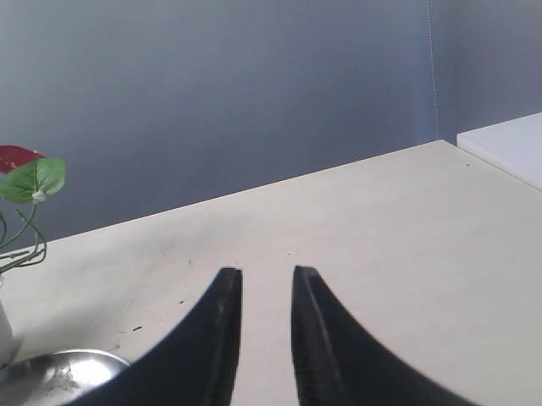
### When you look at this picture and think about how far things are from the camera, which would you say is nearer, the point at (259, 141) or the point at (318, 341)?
Closer: the point at (318, 341)

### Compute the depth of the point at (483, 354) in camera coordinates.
Maybe 0.331 metres.

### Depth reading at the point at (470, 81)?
Estimated at 0.870 metres.

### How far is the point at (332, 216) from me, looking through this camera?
0.566 metres.

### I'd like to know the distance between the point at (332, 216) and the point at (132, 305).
Looks like 0.274 metres.

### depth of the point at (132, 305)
That's 0.484 metres.

